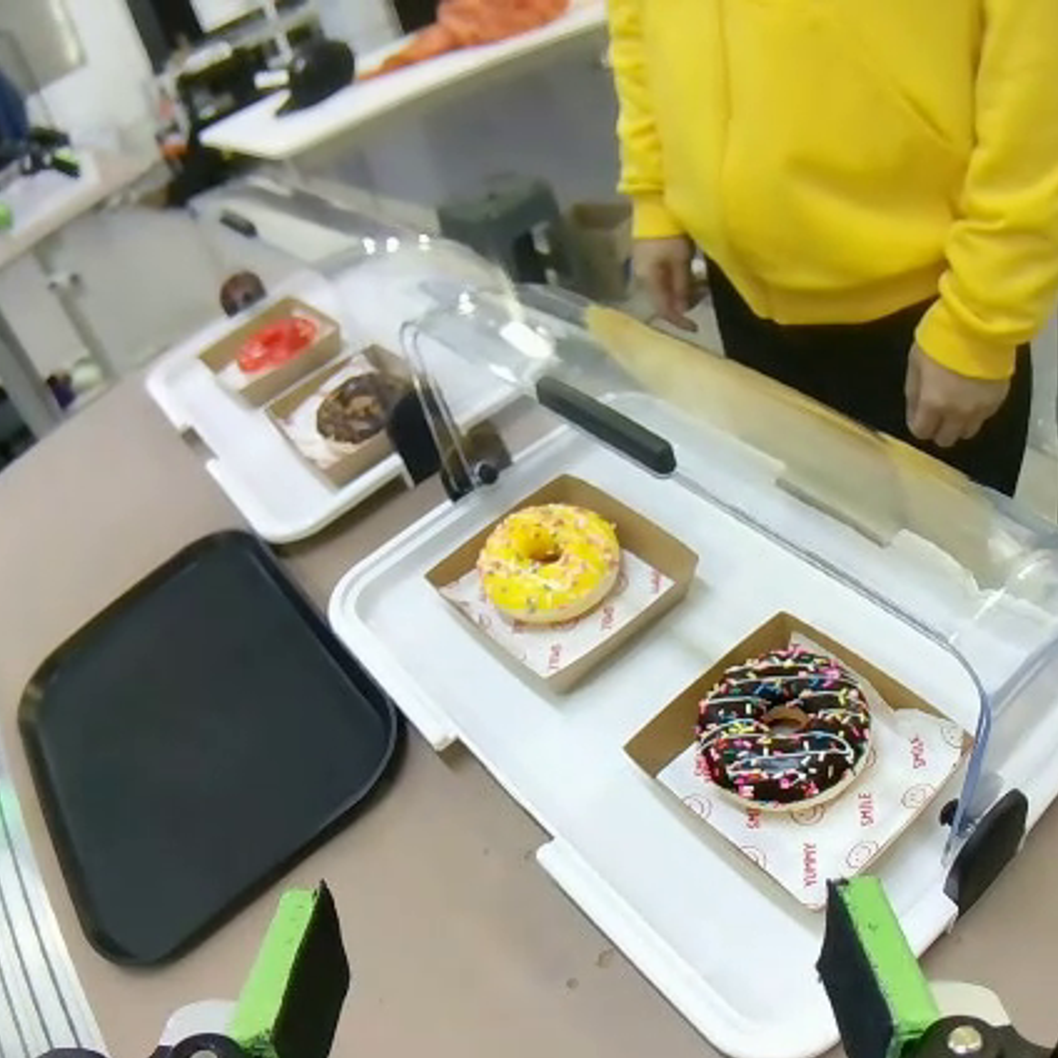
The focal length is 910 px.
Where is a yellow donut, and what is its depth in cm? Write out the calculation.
Location: (552, 560)
Opposite edges: (477, 563), (620, 563)
Size in the image = 620 - 477 = 143 px
Physical size: about 9.1 cm
Distance from the camera = focal length * physical size / size in the image = 910 * 9.1 / 143 = 57.9 cm
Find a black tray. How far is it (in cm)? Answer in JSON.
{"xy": [203, 729], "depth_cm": 59.8}
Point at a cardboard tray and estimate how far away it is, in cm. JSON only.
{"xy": [642, 537], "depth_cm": 59.7}
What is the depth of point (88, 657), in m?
0.670
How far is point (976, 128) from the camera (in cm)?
54.0
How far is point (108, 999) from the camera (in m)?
0.479
